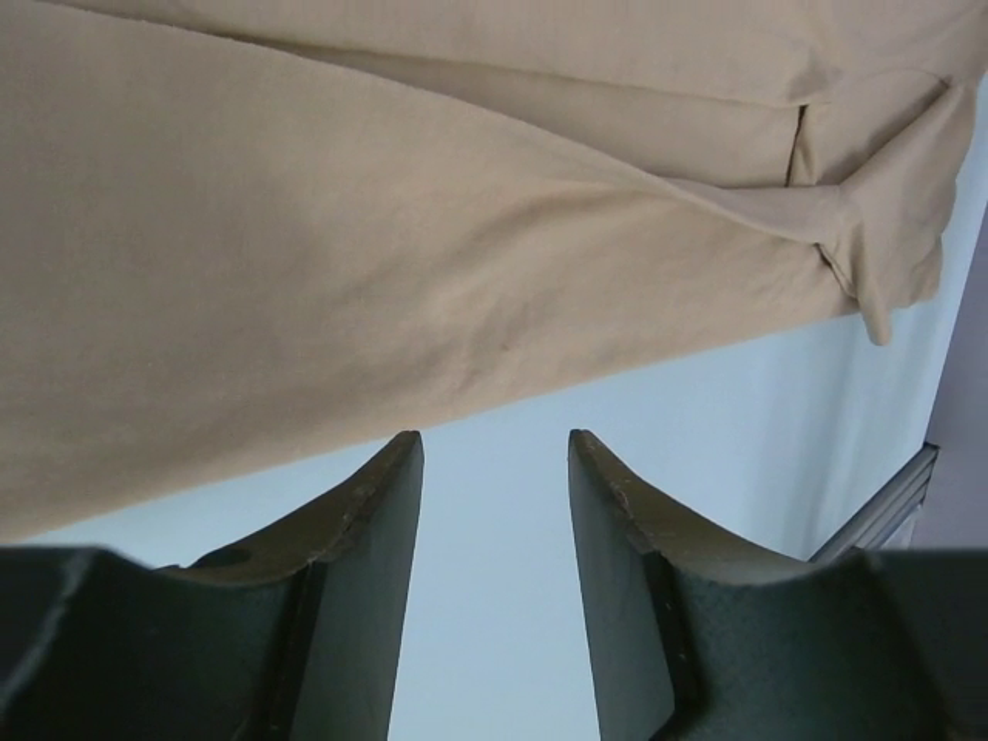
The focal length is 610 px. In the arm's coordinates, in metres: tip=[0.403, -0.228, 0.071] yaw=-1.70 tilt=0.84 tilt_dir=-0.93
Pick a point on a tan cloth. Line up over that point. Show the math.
Tan cloth: pixel (280, 253)
Going straight down, the gripper lands at: (378, 385)
Gap right in the image ≈ -0.027 m
Gap up in the image ≈ 0.044 m
Image right, in the arm's axes = (cos(yaw), sin(yaw)) = (cos(-1.70), sin(-1.70)) = (-0.129, -0.992)
Image up, in the arm's axes = (-sin(yaw), cos(yaw)) = (0.992, -0.129)
Move = gap right × image right + gap up × image up = -0.027 × (-0.129, -0.992) + 0.044 × (0.992, -0.129) = (0.047, 0.021) m
New position = tip + move = (0.403, -0.228) + (0.047, 0.021) = (0.450, -0.207) m
Length of the move = √(0.047² + 0.021²) = 0.051 m
Lined up already (within 0.02 m)? 0.051 ≥ 0.02, so no
